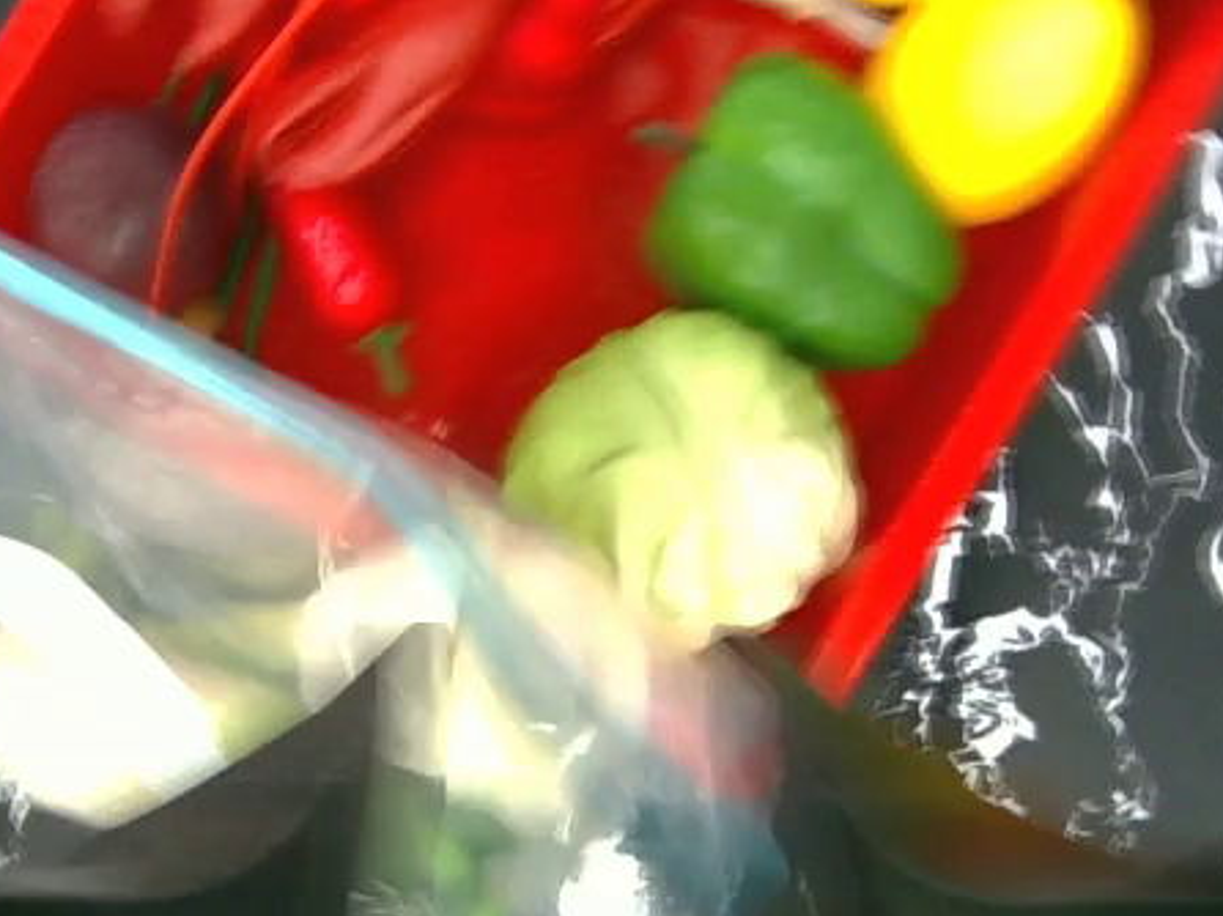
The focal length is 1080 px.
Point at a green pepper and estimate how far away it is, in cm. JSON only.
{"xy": [793, 226], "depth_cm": 29.2}
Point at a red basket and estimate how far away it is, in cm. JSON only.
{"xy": [514, 226], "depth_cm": 36.3}
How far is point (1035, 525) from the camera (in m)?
0.357
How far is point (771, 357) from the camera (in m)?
0.290
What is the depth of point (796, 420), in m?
0.280
